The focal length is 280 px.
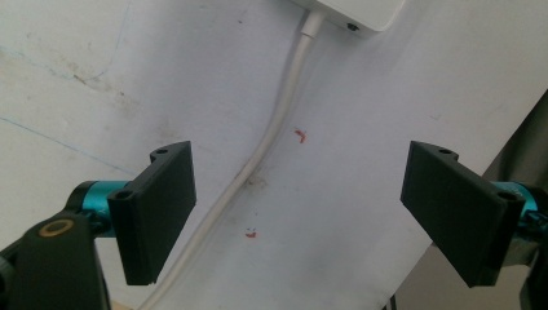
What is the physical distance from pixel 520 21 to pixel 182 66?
238mm

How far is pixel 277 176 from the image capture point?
22.6 centimetres

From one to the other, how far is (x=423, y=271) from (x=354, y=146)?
13.4cm

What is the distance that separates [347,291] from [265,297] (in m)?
0.075

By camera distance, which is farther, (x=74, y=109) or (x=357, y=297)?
(x=357, y=297)

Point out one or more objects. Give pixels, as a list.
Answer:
- cord (272,141)

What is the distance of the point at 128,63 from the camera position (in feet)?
0.678

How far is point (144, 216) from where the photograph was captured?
0.072 metres

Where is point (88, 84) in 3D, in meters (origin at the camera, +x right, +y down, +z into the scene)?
(-0.141, -0.054, 0.211)

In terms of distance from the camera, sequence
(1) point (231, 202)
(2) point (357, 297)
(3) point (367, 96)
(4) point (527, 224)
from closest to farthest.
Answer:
1. (4) point (527, 224)
2. (3) point (367, 96)
3. (1) point (231, 202)
4. (2) point (357, 297)

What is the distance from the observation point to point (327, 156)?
22.1cm

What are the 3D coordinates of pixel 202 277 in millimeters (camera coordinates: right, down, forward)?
(-65, 111, 254)

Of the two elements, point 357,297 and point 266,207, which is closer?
point 266,207

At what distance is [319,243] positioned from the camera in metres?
0.241

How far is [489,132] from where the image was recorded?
0.696 feet

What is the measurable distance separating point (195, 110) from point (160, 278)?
0.524ft

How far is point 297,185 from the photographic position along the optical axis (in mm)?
228

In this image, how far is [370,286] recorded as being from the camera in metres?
0.251
